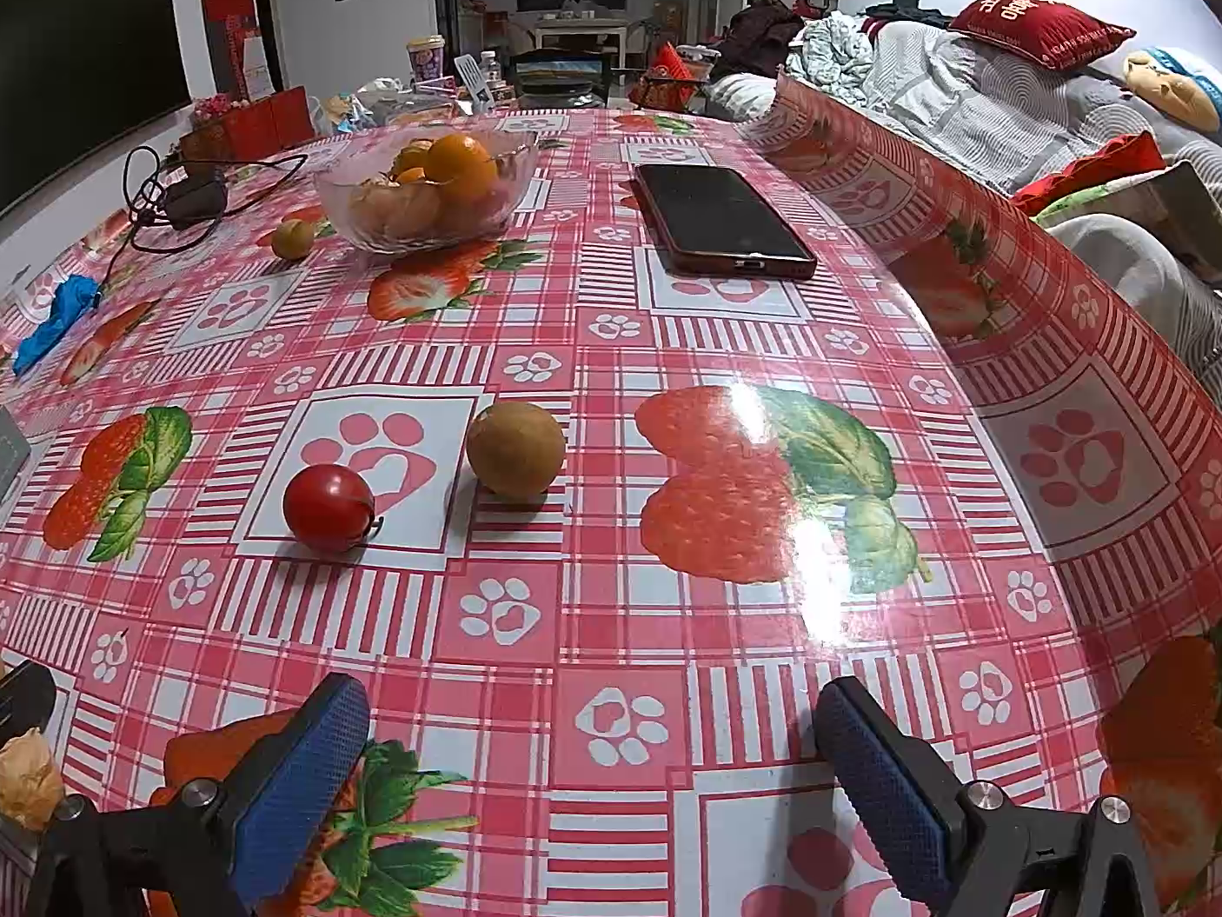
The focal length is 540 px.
Prompt: Let's figure out how wide the brownish-green fruit at column 517, row 451 is. (in millimeters)
Response: 26 mm

Prompt: Find the depth of the brownish-green fruit at column 517, row 451. (in millimeters)
Response: 131 mm

Prompt: hey which is further back, the dark phone at column 720, row 223 or the red tomato at column 330, row 508
Response: The dark phone

